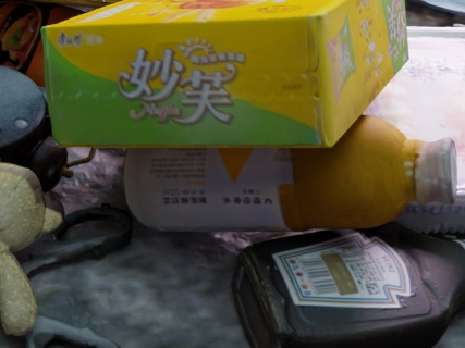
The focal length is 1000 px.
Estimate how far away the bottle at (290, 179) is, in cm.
57.5
